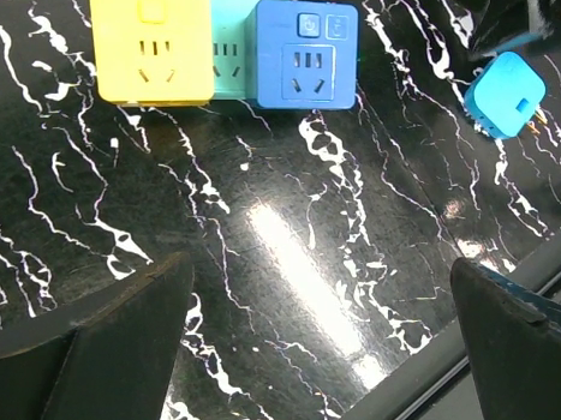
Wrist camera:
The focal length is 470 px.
the blue plug seen at [300, 42] offset from fingertips along pointing direction (millimeters)	160
the blue plug seen at [300, 42] left/right of gripper	left
